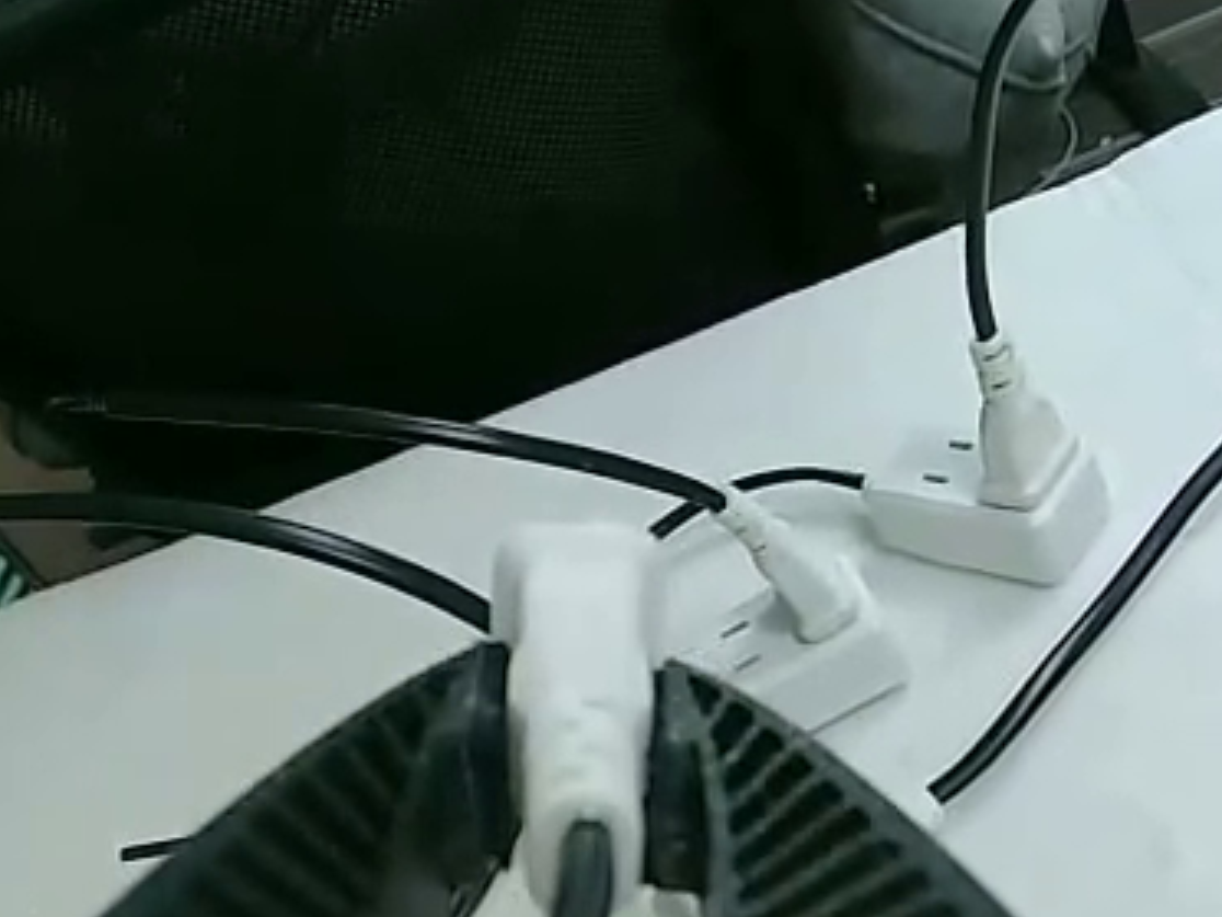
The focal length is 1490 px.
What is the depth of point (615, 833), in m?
0.12
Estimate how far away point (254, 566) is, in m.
0.50
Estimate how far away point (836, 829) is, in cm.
10.7
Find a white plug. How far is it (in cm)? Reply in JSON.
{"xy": [1006, 504], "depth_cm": 32.5}
